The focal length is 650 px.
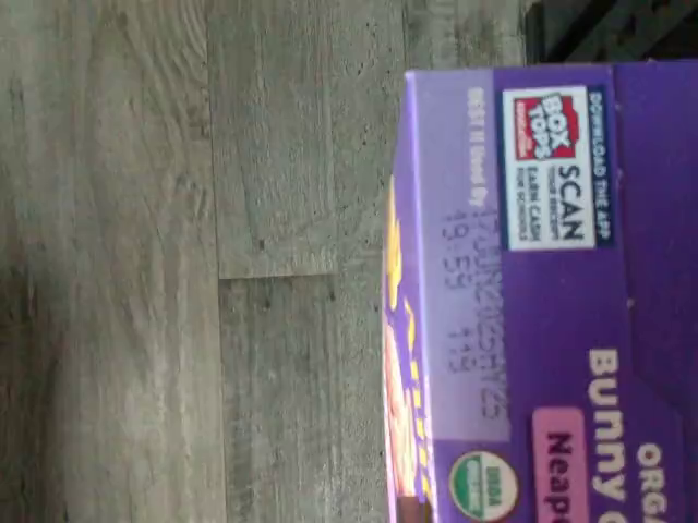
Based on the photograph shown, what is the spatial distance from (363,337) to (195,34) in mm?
248

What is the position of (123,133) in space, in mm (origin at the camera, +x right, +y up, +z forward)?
(-167, 99, 470)

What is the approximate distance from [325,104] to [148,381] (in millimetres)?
233

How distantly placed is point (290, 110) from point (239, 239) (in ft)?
0.326

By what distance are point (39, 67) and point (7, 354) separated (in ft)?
0.669

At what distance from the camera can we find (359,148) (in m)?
0.471

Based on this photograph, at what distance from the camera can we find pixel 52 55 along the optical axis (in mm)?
471

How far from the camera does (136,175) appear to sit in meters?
0.468

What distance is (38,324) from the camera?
0.461 m

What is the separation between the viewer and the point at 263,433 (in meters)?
0.460

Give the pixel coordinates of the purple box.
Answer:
(556,295)

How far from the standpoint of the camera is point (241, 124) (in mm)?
471

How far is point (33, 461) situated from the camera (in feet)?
1.495

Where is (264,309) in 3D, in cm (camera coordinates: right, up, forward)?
(-6.7, -2.6, 46.4)

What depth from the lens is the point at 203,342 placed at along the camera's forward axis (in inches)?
18.22
